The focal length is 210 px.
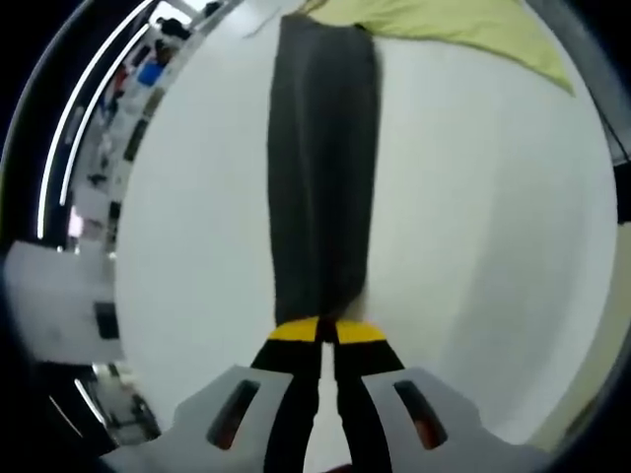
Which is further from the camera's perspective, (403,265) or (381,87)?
(381,87)

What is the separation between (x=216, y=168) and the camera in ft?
0.727

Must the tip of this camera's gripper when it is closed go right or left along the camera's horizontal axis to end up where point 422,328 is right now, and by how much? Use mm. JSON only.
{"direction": "right", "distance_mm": 65}

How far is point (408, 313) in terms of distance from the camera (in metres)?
0.118

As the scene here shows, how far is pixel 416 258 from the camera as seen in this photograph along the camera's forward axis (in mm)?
121

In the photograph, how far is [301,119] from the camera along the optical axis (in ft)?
0.538

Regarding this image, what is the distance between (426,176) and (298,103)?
13.2 centimetres

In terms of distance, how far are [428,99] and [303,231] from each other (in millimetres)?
145

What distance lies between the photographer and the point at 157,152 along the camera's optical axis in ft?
1.216

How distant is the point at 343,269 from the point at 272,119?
0.162 meters

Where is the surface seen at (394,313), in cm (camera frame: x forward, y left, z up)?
(12.1, -4.5, -5.4)

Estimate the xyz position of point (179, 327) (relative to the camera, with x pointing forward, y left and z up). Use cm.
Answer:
(22.8, 21.1, -14.2)

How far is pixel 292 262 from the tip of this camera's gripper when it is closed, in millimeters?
44

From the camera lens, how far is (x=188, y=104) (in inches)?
12.98

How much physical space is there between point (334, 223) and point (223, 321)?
0.517ft

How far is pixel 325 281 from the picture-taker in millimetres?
136

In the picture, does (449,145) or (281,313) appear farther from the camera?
(281,313)

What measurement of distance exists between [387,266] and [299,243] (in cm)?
6.5

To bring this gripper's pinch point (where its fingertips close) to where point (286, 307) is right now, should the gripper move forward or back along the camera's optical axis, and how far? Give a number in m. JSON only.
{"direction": "forward", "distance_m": 0.025}

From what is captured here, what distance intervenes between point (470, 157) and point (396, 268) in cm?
9.3

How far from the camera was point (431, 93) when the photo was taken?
0.126 metres

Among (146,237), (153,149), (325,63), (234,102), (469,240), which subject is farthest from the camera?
(153,149)

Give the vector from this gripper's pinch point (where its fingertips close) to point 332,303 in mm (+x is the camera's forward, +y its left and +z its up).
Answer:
(10, -8, 2)

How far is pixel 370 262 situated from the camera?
0.133 metres

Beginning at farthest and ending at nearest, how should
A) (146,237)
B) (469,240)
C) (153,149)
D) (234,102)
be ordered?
(153,149) → (146,237) → (234,102) → (469,240)

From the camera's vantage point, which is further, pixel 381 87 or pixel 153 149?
pixel 153 149

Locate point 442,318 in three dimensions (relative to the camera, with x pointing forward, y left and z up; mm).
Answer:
(108, -74, -55)
